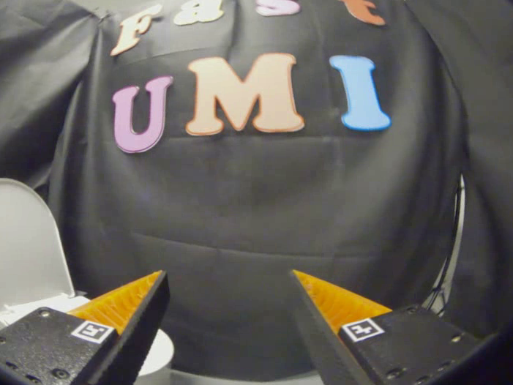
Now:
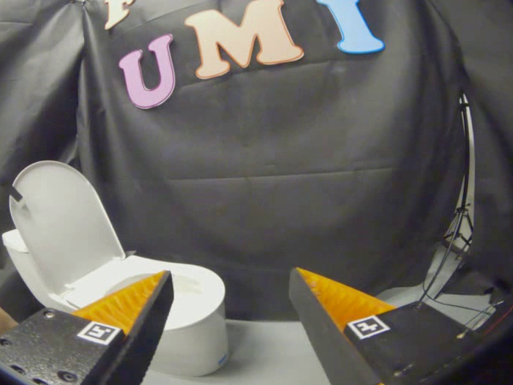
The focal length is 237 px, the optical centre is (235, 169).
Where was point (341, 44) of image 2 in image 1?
[345, 117]
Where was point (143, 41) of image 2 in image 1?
[143, 78]
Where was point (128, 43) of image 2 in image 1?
[128, 76]
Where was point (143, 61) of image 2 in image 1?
[136, 100]
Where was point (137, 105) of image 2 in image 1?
[119, 146]
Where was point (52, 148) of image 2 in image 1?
[25, 165]
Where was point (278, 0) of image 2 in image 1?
[290, 58]
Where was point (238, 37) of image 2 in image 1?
[238, 95]
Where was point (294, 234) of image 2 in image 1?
[256, 312]
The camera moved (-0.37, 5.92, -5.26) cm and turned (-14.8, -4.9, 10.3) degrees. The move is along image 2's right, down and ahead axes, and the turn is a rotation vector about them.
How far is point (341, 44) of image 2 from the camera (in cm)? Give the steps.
In image 1: (345, 117)
Lens distortion: too large to triangulate
Estimated depth ≈ 56.1 cm
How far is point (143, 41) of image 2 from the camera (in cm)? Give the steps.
In image 1: (143, 78)
Lens distortion: too large to triangulate
Estimated depth ≈ 77.5 cm
